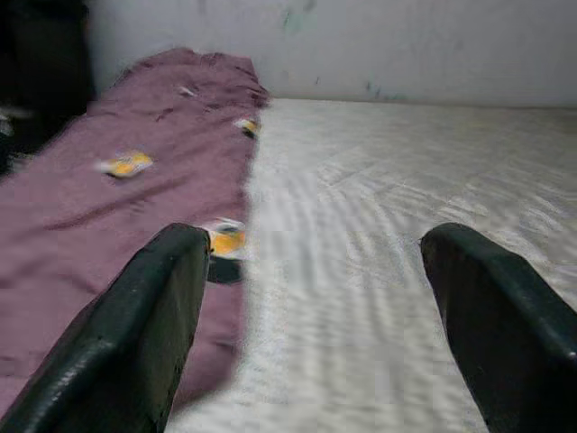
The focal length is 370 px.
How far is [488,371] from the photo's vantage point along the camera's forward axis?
73 millimetres

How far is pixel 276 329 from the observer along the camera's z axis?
1.264 ft

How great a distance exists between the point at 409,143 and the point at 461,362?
2.986 feet

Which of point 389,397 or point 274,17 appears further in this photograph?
point 274,17

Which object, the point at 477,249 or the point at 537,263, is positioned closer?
the point at 477,249

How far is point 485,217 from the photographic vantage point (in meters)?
0.613

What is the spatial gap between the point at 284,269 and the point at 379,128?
0.694m

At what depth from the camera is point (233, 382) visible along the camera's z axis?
1.076 ft

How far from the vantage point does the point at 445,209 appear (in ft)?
2.073

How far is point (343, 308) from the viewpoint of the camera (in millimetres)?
416

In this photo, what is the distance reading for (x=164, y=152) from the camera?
0.732m

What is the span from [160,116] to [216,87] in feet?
0.804

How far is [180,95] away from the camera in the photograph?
102.5 centimetres

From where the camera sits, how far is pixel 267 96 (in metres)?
1.156

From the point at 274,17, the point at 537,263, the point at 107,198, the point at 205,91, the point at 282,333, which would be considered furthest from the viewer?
the point at 274,17

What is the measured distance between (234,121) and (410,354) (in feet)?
2.323

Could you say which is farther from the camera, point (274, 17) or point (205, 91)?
point (274, 17)

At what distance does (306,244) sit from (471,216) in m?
0.296

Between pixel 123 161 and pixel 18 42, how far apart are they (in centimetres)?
49.8

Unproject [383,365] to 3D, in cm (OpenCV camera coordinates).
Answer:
(9.1, 14.8, 35.2)

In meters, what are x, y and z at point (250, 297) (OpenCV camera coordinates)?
(-0.045, 0.099, 0.425)

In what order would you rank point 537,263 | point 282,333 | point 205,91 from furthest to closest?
point 205,91 > point 537,263 > point 282,333

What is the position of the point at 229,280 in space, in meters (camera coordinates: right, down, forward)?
(-0.068, 0.080, 0.422)
